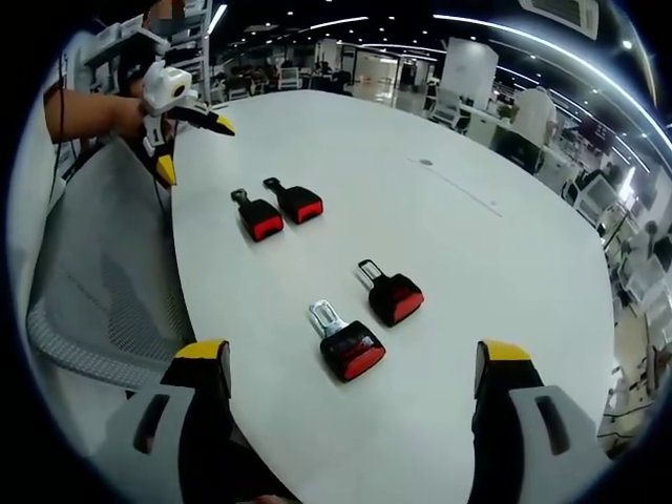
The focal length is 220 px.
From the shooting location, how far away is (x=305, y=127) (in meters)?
0.752

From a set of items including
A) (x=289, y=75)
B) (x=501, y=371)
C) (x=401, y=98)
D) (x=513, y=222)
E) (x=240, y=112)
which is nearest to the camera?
(x=501, y=371)

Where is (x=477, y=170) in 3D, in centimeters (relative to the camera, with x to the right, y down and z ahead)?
(48.8, -29.2, 66.2)

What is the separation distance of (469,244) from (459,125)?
10.316 feet

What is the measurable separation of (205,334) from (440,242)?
0.380 metres

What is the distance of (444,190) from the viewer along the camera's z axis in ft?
1.673

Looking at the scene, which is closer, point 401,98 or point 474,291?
point 474,291

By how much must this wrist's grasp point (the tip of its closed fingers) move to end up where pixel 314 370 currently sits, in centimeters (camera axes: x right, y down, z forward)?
(-3.2, 5.9, 7.8)

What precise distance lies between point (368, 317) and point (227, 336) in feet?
0.544

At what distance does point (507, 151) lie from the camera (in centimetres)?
199.4

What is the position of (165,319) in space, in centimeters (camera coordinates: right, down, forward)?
(-23.0, 8.9, 21.2)

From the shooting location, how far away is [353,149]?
0.625 m

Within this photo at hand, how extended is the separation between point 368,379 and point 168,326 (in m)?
0.251

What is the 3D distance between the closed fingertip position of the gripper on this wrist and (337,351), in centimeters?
7.9

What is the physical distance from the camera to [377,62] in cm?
390.7

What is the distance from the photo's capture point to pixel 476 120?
224.1cm

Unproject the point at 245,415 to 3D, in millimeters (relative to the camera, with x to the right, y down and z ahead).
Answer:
(-95, 160, 158)

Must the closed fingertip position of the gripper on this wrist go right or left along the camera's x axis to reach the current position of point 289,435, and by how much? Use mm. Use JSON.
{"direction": "left", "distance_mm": 54}

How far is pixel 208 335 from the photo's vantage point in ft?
0.693

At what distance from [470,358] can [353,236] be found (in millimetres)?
247

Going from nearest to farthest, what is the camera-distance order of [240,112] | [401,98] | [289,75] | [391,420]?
[391,420] → [240,112] → [289,75] → [401,98]

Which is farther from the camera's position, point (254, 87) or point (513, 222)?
point (254, 87)

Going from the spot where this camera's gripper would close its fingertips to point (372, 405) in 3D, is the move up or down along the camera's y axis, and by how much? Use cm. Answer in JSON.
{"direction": "down", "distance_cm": 9.1}

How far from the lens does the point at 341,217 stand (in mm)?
382

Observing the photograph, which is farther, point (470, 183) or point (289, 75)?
point (289, 75)

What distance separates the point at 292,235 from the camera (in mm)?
339

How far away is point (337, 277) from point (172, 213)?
1.204ft
